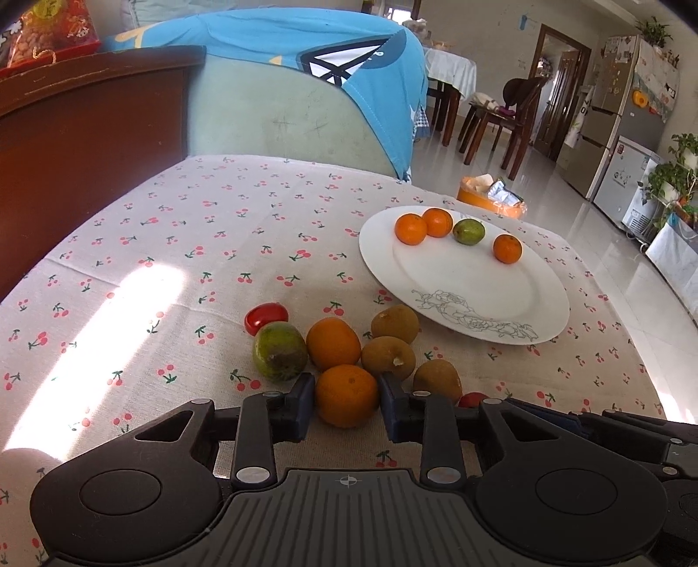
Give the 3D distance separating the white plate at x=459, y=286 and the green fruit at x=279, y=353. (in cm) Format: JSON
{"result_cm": 16.8}
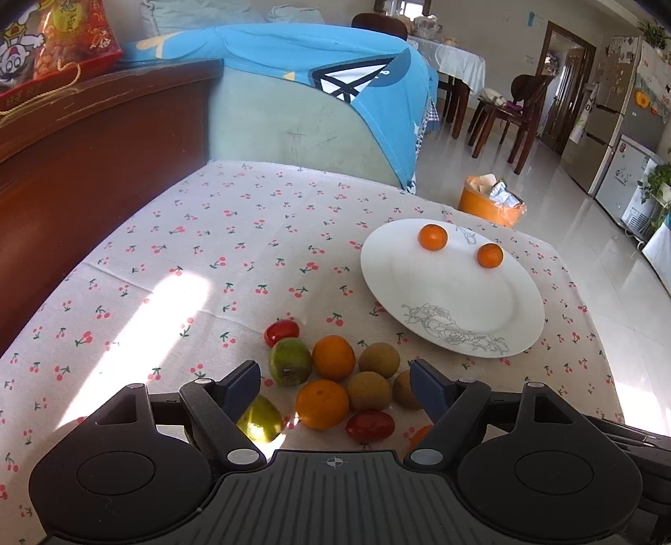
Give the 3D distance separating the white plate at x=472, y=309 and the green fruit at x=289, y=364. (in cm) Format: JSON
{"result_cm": 18.6}
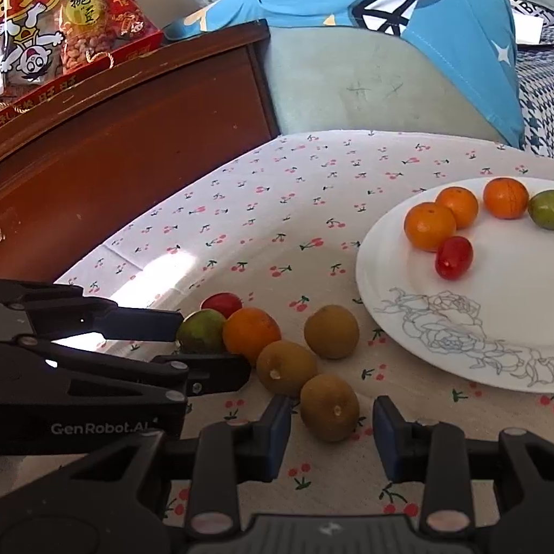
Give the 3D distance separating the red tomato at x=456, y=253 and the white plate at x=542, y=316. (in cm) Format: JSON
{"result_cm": 6.1}
